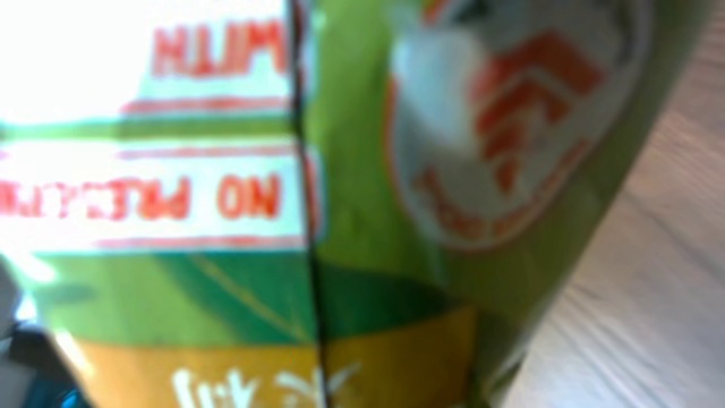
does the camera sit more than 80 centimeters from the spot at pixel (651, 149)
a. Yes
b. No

b

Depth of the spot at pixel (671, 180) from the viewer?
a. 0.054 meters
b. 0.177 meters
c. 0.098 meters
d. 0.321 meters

d

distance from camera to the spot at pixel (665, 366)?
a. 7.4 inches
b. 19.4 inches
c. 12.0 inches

c

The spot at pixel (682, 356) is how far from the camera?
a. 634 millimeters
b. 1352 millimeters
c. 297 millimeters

c

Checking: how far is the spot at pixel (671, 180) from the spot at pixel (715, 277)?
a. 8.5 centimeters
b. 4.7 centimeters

a

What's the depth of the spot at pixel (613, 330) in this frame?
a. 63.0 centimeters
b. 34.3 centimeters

b

